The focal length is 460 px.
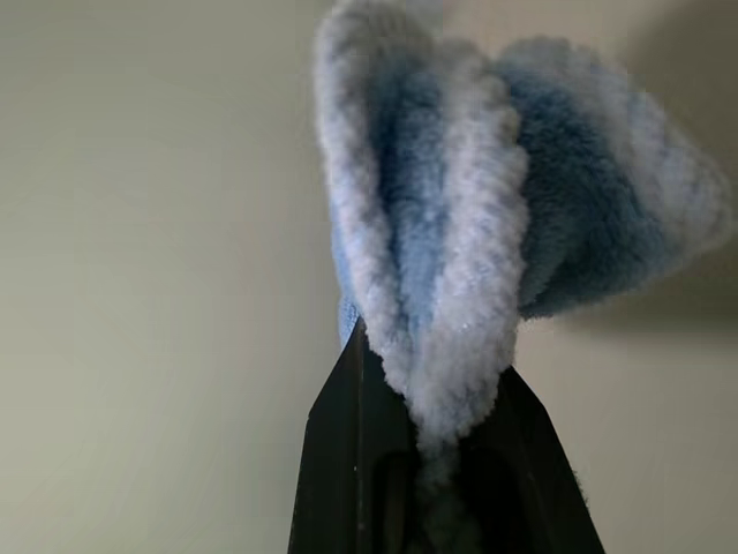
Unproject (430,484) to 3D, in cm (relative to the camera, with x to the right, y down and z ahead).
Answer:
(0.9, 2.8, 6.1)

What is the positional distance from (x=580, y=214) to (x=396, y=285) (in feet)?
0.114

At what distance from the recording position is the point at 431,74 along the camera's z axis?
7.1 centimetres

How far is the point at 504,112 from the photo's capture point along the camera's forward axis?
0.209ft

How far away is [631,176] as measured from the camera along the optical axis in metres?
0.071

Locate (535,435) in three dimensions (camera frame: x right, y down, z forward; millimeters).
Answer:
(23, 21, 61)

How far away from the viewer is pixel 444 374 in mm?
62

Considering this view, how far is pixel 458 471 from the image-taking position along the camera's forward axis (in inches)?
2.44

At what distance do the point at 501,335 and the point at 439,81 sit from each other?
0.129 feet

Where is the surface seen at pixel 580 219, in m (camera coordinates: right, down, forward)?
(0.036, -0.010, 0.074)

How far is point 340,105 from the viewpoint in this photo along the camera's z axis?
0.060 m

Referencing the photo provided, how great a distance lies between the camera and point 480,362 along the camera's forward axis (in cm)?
6.1

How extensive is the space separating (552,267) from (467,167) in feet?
0.083

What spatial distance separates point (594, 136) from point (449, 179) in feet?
0.091

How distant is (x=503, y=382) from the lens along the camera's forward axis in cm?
6.3

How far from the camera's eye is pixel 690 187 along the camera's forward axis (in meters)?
0.068

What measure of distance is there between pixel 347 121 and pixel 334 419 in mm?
40
